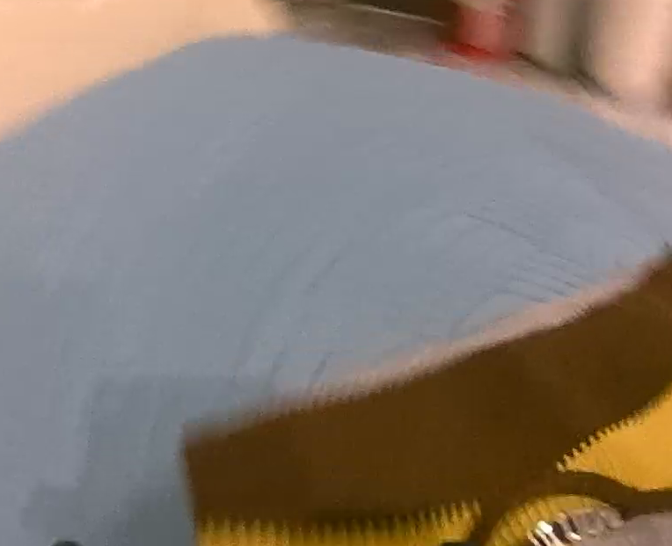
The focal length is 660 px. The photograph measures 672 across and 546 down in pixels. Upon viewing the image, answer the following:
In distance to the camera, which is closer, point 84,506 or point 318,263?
point 84,506

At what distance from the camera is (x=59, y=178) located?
1.760 ft

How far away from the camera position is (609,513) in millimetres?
255

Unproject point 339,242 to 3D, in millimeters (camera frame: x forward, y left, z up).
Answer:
(445, -2, 21)

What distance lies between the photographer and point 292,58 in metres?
0.778

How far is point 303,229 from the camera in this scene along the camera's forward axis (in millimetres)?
458

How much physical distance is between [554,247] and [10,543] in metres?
0.383

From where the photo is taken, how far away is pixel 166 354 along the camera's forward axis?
0.355m

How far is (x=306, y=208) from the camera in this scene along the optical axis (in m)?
0.480

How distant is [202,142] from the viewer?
57.6 cm

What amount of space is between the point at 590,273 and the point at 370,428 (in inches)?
8.46

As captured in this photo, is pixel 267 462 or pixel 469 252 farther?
pixel 469 252

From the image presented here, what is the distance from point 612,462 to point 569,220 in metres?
0.240

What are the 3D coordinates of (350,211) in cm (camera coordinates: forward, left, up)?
(47.7, -1.1, 4.5)

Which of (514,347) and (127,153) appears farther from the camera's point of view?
(127,153)

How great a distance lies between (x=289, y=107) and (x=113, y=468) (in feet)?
1.449

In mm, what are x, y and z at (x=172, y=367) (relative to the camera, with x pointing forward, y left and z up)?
(347, 89, -50)

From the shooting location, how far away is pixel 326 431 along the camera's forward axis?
0.290 m

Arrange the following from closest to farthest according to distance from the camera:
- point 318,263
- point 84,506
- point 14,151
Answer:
point 84,506 → point 318,263 → point 14,151

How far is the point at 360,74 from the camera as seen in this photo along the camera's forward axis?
0.725 metres

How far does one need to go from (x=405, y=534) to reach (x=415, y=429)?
0.061 metres

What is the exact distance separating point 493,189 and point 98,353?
1.052 ft

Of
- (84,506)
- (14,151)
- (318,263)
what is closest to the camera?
(84,506)
